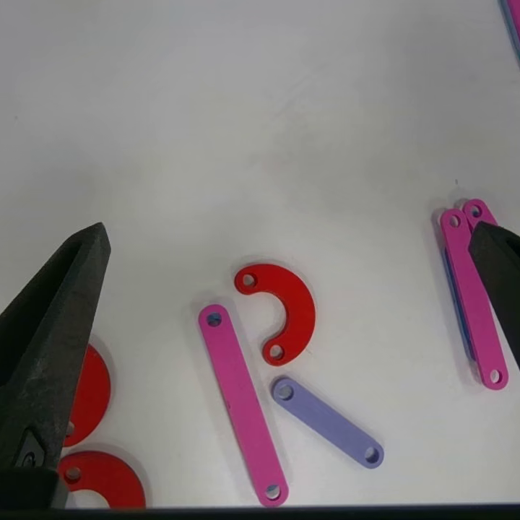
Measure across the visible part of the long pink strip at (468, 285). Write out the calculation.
Real span ≈ 13.0 cm
Edge pixels: (449, 209), (496, 389)
Span in the image = sqrt((496 - 449)^2 + (389 - 209)^2) = 186 px
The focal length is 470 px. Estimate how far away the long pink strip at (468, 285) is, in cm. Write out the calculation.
Depth = focal length * real span / span in the image = 470 * 13.0 / 186 = 32.8 cm
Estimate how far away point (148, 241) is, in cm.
30.8
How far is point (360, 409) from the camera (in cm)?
31.3
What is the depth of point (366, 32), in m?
0.360
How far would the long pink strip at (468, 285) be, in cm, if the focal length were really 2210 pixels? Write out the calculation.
Depth = focal length * real span / span in the image = 2210 * 13.0 / 186 = 154.5 cm
